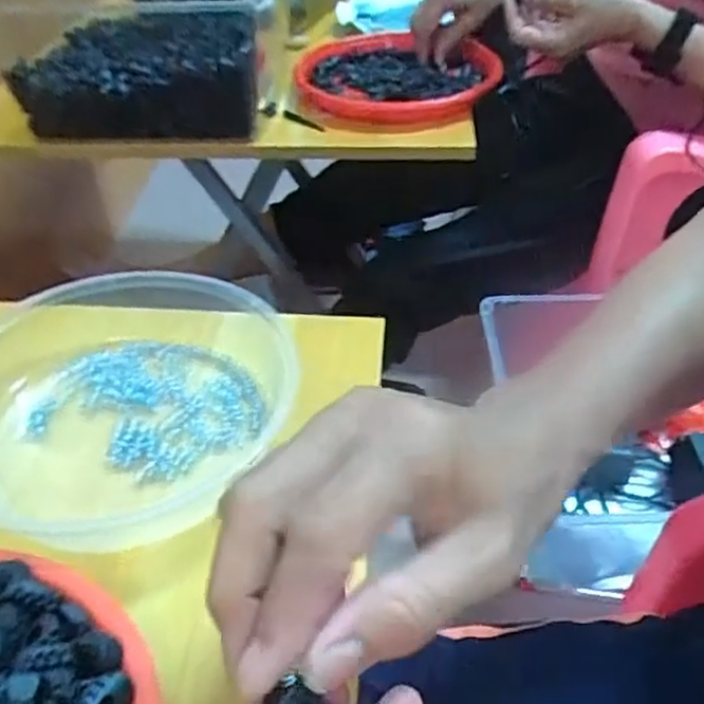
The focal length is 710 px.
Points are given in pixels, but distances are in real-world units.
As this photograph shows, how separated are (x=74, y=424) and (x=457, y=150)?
49.7 cm

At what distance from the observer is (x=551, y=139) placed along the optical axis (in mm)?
880

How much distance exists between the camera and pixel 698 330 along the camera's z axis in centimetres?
32.3

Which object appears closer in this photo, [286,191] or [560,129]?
[560,129]

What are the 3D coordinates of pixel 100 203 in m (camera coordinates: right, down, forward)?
(-0.449, -0.266, 1.274)

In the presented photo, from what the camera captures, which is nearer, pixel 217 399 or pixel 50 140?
pixel 217 399

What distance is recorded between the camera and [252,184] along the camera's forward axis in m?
1.194

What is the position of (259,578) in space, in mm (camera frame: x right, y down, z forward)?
(-27, 67, 210)

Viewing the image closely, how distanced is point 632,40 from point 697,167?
144 mm

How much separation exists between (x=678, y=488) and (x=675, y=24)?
45.3cm

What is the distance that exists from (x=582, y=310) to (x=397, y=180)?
19.47 inches

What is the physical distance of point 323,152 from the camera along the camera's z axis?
0.754m

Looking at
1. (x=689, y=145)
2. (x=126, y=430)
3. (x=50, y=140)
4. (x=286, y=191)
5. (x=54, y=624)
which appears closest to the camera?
(x=54, y=624)

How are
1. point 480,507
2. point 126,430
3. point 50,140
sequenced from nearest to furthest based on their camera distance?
1. point 480,507
2. point 126,430
3. point 50,140

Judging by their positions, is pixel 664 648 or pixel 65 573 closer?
pixel 65 573

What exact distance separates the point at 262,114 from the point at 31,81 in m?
0.244

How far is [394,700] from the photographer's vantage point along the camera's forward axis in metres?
0.208

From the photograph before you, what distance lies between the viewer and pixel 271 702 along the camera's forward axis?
191 mm

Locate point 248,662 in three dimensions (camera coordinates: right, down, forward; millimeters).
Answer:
(-28, 85, 194)

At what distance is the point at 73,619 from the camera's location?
0.281 meters

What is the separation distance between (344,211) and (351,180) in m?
0.097

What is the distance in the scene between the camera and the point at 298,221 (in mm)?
1282

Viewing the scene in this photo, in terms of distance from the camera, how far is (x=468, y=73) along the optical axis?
83.3cm
